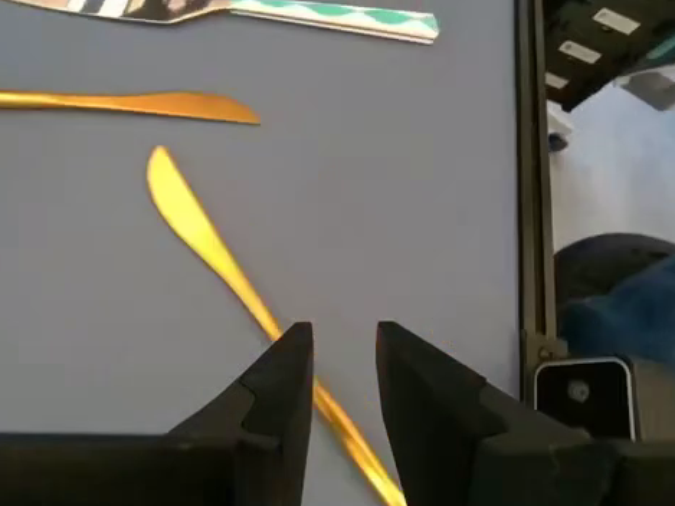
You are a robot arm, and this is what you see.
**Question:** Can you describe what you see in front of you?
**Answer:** I'm looking down at a plain grey surface with gold-coloured knives on it, and part of a utensil with a green and white patterned handle at the top. My dark gripper fingers are at the bottom of the view. On the right, past the edge of the surface, there is a pale floor and something blue.

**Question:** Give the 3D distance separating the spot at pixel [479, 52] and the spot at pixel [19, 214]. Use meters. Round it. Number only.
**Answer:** 0.27

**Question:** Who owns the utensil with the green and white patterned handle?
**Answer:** I can't tell who owns it from this photo.

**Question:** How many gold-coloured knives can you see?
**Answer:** Two.

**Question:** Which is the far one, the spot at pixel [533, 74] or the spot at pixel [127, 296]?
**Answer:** spot at pixel [533, 74]

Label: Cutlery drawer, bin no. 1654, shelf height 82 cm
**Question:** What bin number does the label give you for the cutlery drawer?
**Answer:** Bin no. 1654.

